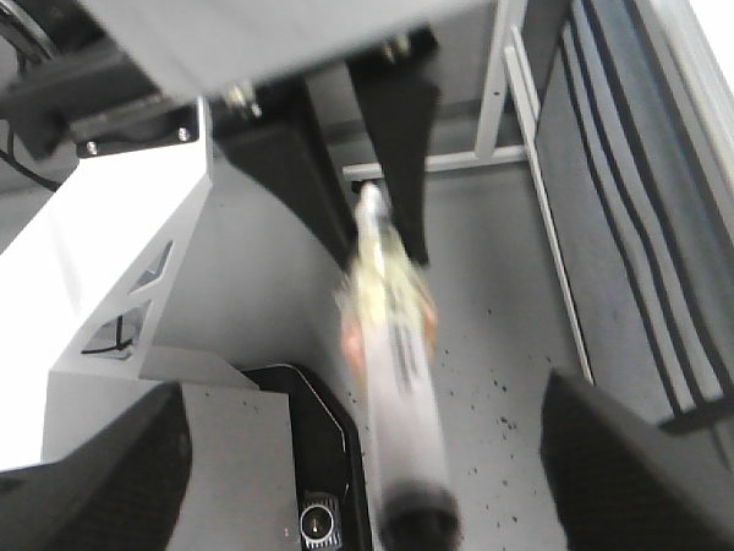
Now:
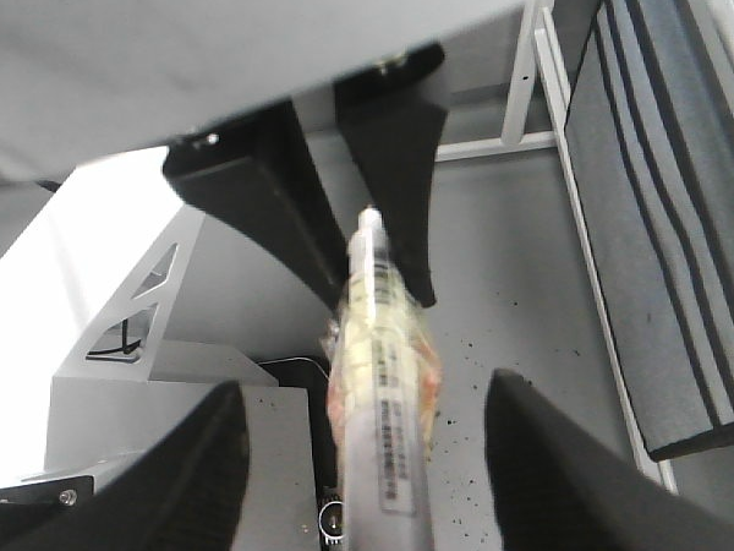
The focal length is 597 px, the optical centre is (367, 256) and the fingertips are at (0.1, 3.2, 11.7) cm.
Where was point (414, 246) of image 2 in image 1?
[412, 212]
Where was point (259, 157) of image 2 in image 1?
[292, 122]
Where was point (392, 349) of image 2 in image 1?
[399, 291]
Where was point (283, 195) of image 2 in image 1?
[308, 158]
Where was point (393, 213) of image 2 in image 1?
[396, 181]
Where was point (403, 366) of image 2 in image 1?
[409, 304]
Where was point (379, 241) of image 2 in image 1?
[382, 209]
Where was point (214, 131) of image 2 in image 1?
[259, 104]
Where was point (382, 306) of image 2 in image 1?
[388, 258]
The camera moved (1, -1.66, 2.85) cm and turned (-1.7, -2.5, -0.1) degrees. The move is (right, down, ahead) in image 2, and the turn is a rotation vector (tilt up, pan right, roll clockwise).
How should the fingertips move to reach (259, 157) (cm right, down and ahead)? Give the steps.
In image 1: (292, 122)
Lens distortion: small
Corrected for the turn = (292, 122) rotated by (1.7, 2.5, 0.1) degrees = (318, 104)
Shift in x = 318 - 259 = 59 px
Pixels from centre = 318 - 367 = -49 px
Depth = (focal length · move right - pixels from centre · move ahead) / shift = (597 · 1 - (-49) · 2.85) / 59 = (597 - (-139.65)) / 59 = 736.65 / 59 = 12.5 cm
Right of the camera = (x - centre x) · depth / focal length = (259 - 367) · 12.5 / 597 = -2.3 cm
Down from the camera = (y - centre y) · depth / focal length = (157 - 256) · 12.5 / 597 = -2.1 cm
Offset = (right, down, depth) - fingertips = (-2.3, -2.1, 12.5) - (0.1, 3.2, 11.7) = (-2.4, -5.3, 0.8) cm
Between the fingers? no
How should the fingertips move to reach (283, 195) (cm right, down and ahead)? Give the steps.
In image 1: (308, 158)
Lens distortion: small
Corrected for the turn = (308, 158) rotated by (1.7, 2.5, 0.1) degrees = (334, 140)
Shift in y = 140 - 195 = -55 px
Pixels from centre = 140 - 256 = -116 px
Depth = (focal length · move down - pixels from centre · move ahead) / shift = (597 · (-1.66) - (-116) · 2.85) / (-55) = (-991.02 - (-330.6)) / (-55) = -660.42 / (-55) = 12.0 cm
Right of the camera = (x - centre x) · depth / focal length = (283 - 367) · 12.0 / 597 = -1.7 cm
Down from the camera = (y - centre y) · depth / focal length = (195 - 256) · 12.0 / 597 = -1.2 cm
Offset = (right, down, depth) - fingertips = (-1.7, -1.2, 12.0) - (0.1, 3.2, 11.7) = (-1.8, -4.4, 0.3) cm
Between the fingers? no
